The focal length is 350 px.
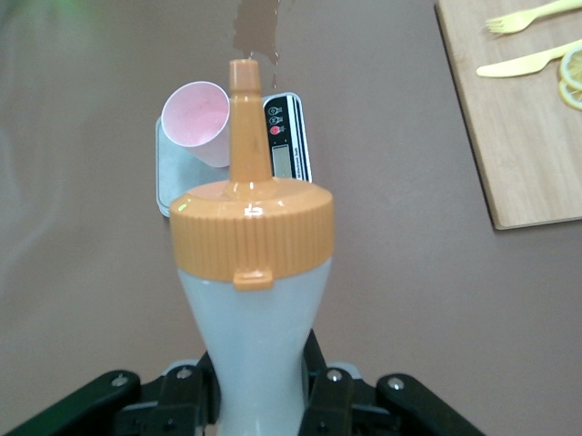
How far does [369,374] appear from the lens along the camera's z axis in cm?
38.9

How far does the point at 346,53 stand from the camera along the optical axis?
1.604ft

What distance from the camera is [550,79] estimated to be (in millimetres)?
412

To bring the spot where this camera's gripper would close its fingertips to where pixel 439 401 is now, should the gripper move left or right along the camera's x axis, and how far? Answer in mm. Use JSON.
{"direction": "right", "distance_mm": 54}

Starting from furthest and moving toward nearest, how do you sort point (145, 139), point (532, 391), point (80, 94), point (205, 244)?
point (80, 94), point (145, 139), point (532, 391), point (205, 244)

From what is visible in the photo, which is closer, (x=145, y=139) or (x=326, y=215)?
(x=326, y=215)

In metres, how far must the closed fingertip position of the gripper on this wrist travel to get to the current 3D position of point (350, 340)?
0.261

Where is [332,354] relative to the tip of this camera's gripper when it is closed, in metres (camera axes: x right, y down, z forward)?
(0.055, 0.095, 0.237)

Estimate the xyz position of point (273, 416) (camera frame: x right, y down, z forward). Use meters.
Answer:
(-0.006, 0.063, 0.111)

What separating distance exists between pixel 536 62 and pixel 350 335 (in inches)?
15.37

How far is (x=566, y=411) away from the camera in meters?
0.350

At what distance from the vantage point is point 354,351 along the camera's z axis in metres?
0.398

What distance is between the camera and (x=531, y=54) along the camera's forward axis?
1.370 feet

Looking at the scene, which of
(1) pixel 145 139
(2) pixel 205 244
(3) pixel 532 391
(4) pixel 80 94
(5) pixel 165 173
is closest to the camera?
(2) pixel 205 244

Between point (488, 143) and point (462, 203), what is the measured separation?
0.075m

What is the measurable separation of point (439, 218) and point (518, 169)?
101mm

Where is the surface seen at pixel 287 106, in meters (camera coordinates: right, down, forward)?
(-0.007, -0.148, 0.462)

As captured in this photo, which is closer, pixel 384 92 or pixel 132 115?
pixel 384 92

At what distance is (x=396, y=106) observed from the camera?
457 millimetres

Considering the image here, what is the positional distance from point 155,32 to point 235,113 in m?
0.570

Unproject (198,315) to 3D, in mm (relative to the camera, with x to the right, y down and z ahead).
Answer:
(-28, 28, 102)

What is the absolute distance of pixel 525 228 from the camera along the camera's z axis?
1.300 feet

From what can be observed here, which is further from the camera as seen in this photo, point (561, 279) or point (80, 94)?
point (80, 94)

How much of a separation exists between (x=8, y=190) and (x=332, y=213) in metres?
0.621

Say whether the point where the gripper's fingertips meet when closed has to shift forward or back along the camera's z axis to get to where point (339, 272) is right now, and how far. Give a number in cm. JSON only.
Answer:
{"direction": "forward", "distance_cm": 25.7}

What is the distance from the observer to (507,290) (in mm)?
385

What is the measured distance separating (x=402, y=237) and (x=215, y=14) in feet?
1.453
